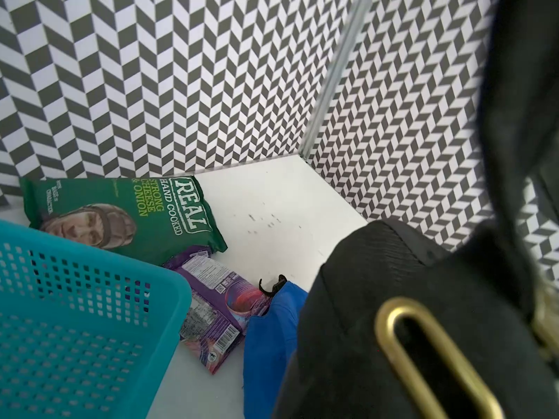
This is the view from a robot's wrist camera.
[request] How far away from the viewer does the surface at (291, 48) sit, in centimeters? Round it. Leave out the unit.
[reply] 55
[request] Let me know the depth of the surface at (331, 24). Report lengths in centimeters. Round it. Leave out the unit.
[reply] 58
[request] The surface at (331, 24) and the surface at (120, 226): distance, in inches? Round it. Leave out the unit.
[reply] 24
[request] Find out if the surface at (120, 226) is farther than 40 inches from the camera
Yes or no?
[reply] no
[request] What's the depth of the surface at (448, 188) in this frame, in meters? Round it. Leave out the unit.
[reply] 0.55
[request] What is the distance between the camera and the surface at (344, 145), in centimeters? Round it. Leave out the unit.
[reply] 72
